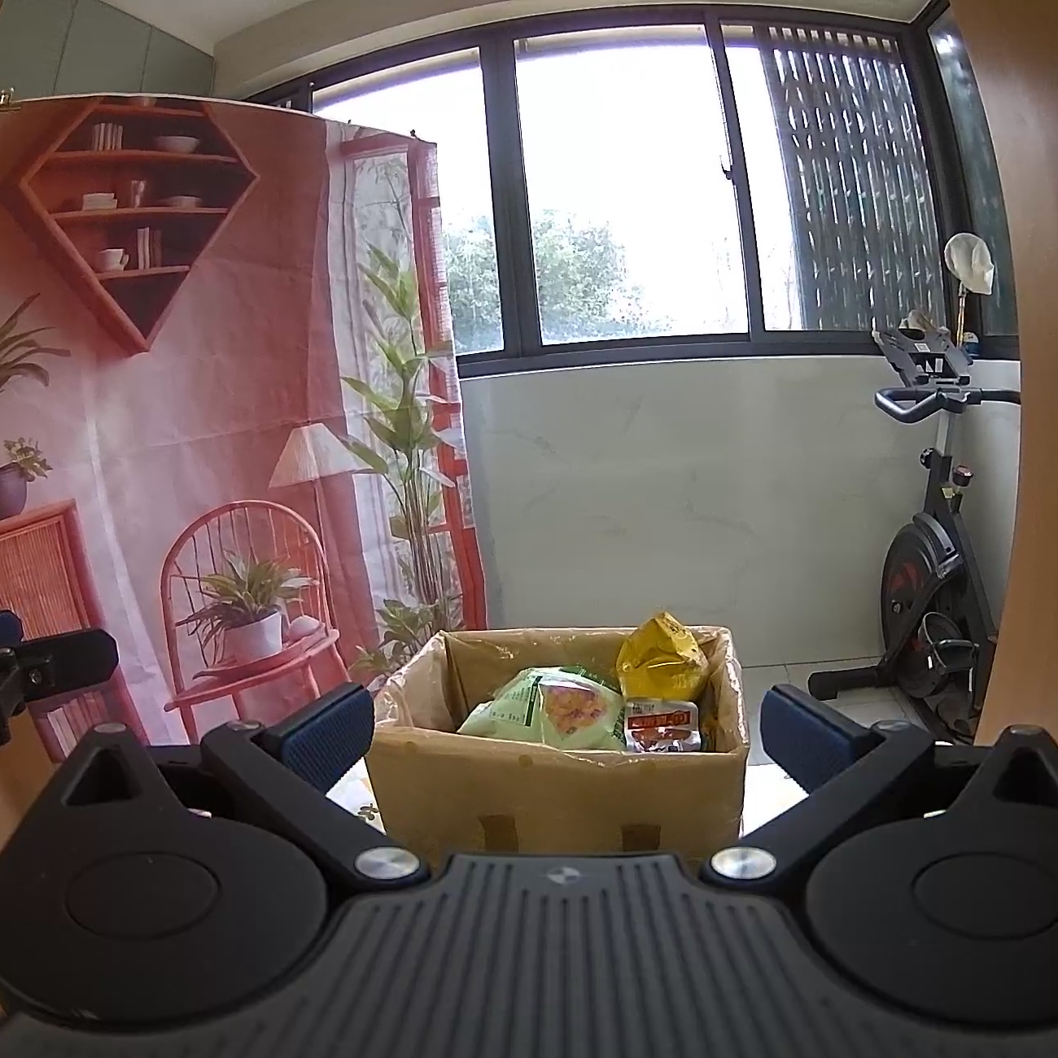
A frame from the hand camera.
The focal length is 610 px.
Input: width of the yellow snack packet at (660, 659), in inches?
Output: 3.1in
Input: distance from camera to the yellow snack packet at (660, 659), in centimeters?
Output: 51.5cm
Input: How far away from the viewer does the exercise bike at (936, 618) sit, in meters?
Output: 1.072m
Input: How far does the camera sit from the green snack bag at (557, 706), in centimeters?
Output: 50.5cm
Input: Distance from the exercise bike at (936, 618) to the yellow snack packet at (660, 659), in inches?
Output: 34.7in
